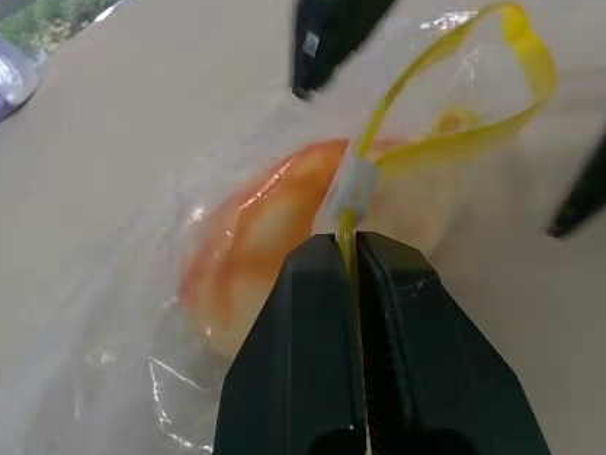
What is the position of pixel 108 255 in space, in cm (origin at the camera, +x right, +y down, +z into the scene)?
(-8.4, 1.2, 24.5)

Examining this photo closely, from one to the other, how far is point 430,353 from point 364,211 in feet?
0.18

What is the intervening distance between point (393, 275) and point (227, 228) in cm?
10.4

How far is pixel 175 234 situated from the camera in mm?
237

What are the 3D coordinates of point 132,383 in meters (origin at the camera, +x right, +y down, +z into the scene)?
(-0.054, 0.049, 0.180)

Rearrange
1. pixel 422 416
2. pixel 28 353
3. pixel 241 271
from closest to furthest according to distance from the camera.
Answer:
pixel 422 416 → pixel 241 271 → pixel 28 353

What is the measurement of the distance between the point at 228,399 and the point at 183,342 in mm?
125

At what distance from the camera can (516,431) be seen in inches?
2.45

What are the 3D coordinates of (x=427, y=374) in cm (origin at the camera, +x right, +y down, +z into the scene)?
(1.4, 1.6, 6.5)

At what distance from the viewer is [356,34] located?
12.1 cm

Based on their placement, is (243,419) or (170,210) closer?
(243,419)

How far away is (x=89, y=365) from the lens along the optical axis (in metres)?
0.19

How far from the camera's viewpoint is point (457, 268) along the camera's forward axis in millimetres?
173

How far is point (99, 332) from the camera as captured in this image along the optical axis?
205mm

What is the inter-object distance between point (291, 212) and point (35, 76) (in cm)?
43.9

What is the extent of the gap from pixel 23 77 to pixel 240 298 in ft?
1.41

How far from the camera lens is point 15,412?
0.19 m

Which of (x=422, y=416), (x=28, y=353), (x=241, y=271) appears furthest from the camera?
(x=28, y=353)

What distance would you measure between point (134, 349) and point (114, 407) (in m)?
0.02

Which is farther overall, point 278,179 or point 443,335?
point 278,179

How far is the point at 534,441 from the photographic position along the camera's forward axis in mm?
62

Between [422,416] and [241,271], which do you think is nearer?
[422,416]

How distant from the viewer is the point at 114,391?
180 millimetres
